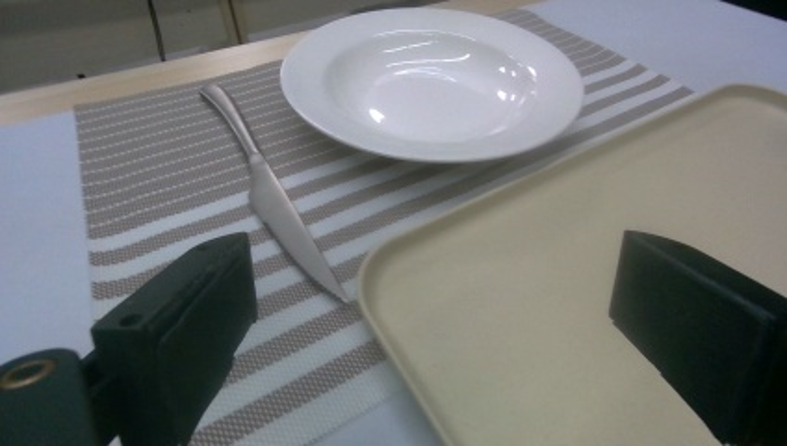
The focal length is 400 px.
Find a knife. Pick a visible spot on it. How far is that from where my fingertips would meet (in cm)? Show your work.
Where the fingertips would meet: pixel (428, 250), depth ≈ 11.4 cm
Knife: pixel (271, 196), depth ≈ 23.9 cm
Ahead = object depth - fingertip depth = 23.9 - 11.4 = 12.5 cm
Right of the fingertips ≈ -8.2 cm
Down from the fingertips ≈ -2.4 cm
Total distance = sqrt(ahead^2 + right^2 + down^2) = sqrt(12.5^2 + (-8.2)^2 + (-2.4)^2) = 15.1 cm
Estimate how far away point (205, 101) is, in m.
0.31
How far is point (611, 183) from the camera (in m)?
0.26
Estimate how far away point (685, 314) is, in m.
0.07
